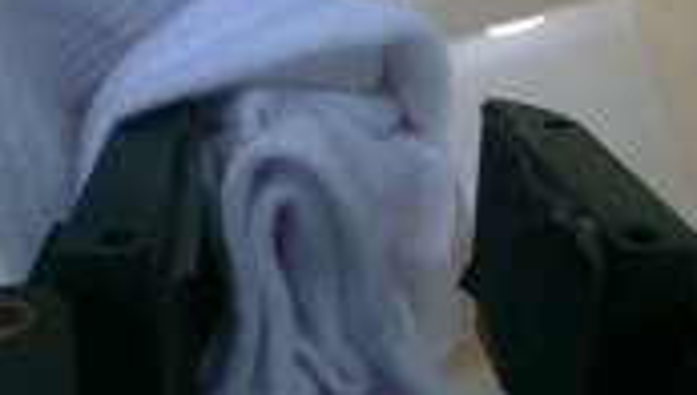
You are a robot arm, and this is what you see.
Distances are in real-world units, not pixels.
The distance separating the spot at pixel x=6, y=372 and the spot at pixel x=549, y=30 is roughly 14.4cm.
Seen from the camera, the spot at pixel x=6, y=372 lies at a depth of 6.2cm.
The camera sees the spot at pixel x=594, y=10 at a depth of 18.2cm.
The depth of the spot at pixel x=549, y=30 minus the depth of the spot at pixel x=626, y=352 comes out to 10.3cm.
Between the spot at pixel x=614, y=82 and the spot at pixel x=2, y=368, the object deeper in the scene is the spot at pixel x=614, y=82.
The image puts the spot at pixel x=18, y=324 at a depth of 6.7cm.
